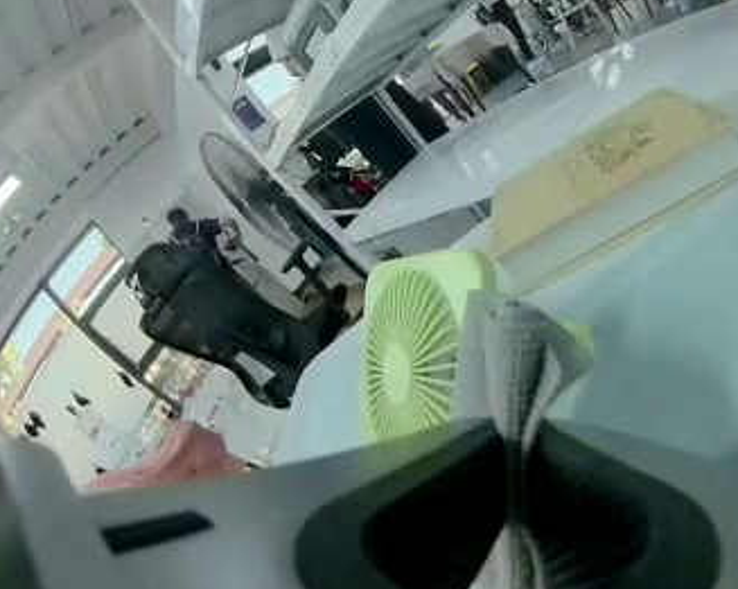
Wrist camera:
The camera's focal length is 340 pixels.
Question: How much distance separates the camera from the spot at pixel (362, 30)? Roughly is fine.
Answer: 0.51 m

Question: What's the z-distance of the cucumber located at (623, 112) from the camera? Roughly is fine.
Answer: not in this picture

Question: At which pixel can you see a fan, and how far away, in metres?
Answer: (409, 350), 0.19 m

Question: Can you measure the spot at pixel (326, 147) to the spot at pixel (271, 172)? Roughly is fine.
Answer: 3.50 m

Question: Give a pixel on the folded grey cloth, and its distance along the optical axis in metres.
Answer: (520, 364), 0.09 m

